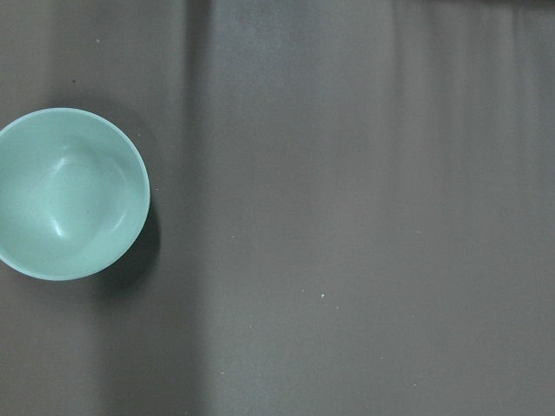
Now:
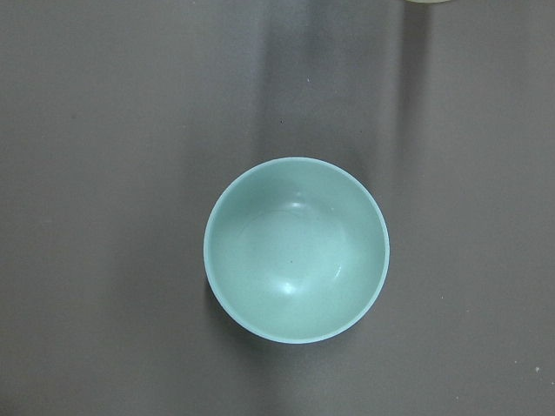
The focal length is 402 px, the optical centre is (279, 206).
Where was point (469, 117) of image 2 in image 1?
[252, 71]
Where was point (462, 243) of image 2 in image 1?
[249, 186]
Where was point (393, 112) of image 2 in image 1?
[181, 68]
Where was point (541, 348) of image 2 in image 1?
[324, 277]
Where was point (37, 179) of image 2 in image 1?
out of view
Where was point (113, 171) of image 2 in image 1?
out of view
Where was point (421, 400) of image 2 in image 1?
[216, 332]
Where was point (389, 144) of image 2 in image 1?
[177, 98]
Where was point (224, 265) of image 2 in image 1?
[8, 216]
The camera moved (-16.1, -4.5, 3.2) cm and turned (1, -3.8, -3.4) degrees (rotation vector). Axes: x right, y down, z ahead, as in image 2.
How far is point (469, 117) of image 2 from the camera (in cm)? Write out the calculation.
Match in image 1: (252, 71)
Lens distortion: small
Without the rotation = (252, 71) rotated by (-1, 3.8, 3.4) degrees = (287, 78)
Parallax in x = 287 - 469 = -182 px
Pixels from centre = 287 - 279 = 8 px
Depth = (focal length · move right - pixels from centre · move ahead) / parallax = (402 · (-16.1) - 8 · 3.2) / (-182) = (-6472.2 - 25.6) / (-182) = -6497.8 / (-182) = 35.7 cm
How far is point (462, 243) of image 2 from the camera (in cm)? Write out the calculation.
Match in image 1: (249, 186)
Lens distortion: small
Without the rotation = (249, 186) rotated by (-1, 3.8, 3.4) degrees = (277, 192)
Parallax in x = 277 - 462 = -185 px
Pixels from centre = 277 - 279 = -2 px
Depth = (focal length · move right - pixels from centre · move ahead) / parallax = (402 · (-16.1) - (-2) · 3.2) / (-185) = (-6472.2 - (-6.4)) / (-185) = -6465.8 / (-185) = 35.0 cm
